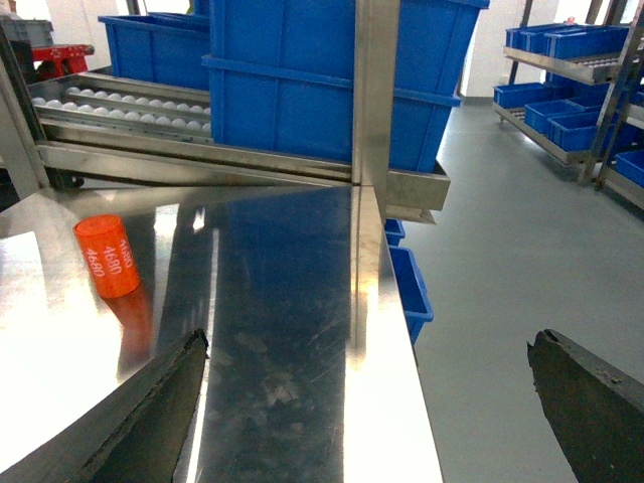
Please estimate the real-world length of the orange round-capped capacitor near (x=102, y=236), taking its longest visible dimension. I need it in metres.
approx. 0.09 meters

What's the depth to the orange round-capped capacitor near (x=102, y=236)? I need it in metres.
approx. 0.41 meters

